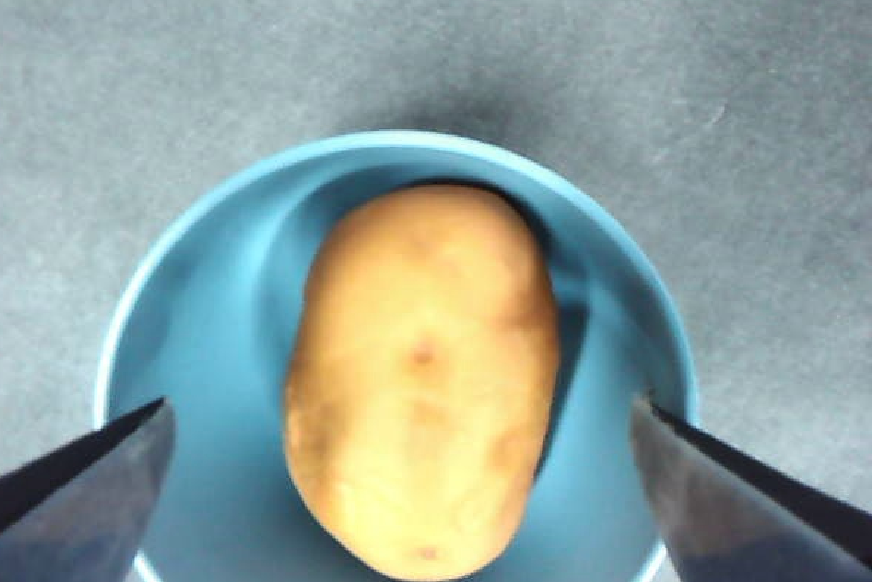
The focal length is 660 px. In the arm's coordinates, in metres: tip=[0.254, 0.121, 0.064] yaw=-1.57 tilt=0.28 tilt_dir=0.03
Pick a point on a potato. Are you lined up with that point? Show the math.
Potato: pixel (420, 378)
Going straight down, the gripper lands at: (413, 415)
Offset right in the picture ≈ 0.001 m
Offset up in the picture ≈ 0.009 m
Picture right, in the arm's axes = (cos(yaw), sin(yaw)) = (cos(-1.57), sin(-1.57)) = (0.001, -1.000)
Picture up, in the arm's axes = (-sin(yaw), cos(yaw)) = (1.000, 0.001)
Move = offset right · picture right + offset up · picture up = 0.001 · (0.001, -1.000) + 0.009 · (1.000, 0.001) = (0.009, -0.001) m
Target = tip + move = (0.254, 0.121) + (0.009, -0.001) = (0.263, 0.120) m
Distance to move = √(0.009² + (-0.001)²) = 0.009 m
Lined up (within 0.02 m)? 0.009 < 0.02, so yes
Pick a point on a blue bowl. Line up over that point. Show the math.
Blue bowl: pixel (210, 304)
Going straight down, the gripper lands at: (413, 415)
Offset right in the picture ≈ -0.048 m
Offset up in the picture ≈ 0.019 m
Picture right, in the arm's axes = (cos(yaw), sin(yaw)) = (cos(-1.57), sin(-1.57)) = (0.001, -1.000)
Picture up, in the arm's axes = (-sin(yaw), cos(yaw)) = (1.000, 0.001)
Move = offset right · picture right + offset up · picture up = -0.048 · (0.001, -1.000) + 0.019 · (1.000, 0.001) = (0.019, 0.048) m
Target = tip + move = (0.254, 0.121) + (0.019, 0.048) = (0.273, 0.169) m
Distance to move = √(0.019² + 0.048²) = 0.052 m
Lined up to begin with (within 0.02 m)? 0.052 ≥ 0.02, so no
